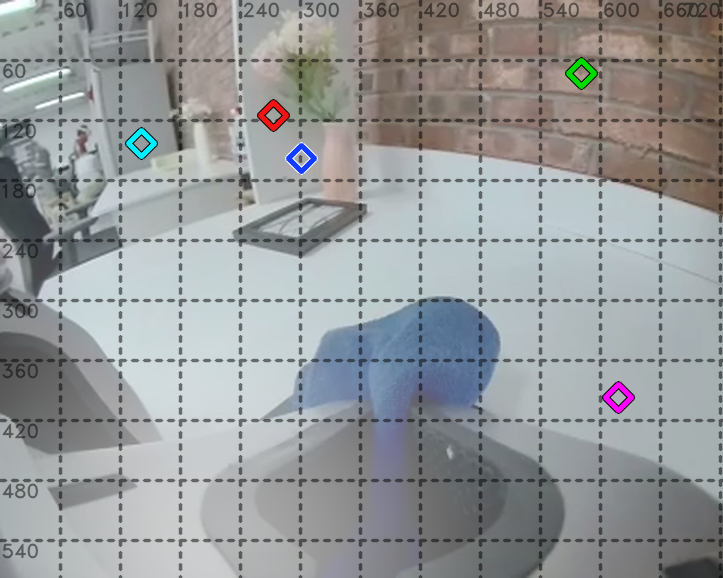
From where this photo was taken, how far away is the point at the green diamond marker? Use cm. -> It's 25.8 cm away.
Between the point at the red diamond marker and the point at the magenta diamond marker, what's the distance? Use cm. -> I get 54.0 cm.
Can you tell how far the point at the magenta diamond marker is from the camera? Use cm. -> 12.3 cm.
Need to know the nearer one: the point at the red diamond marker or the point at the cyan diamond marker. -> It looks like the point at the red diamond marker is nearer.
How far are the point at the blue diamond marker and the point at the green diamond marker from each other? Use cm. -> 47.5 cm or so.
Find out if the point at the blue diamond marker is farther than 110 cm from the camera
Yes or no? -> No.
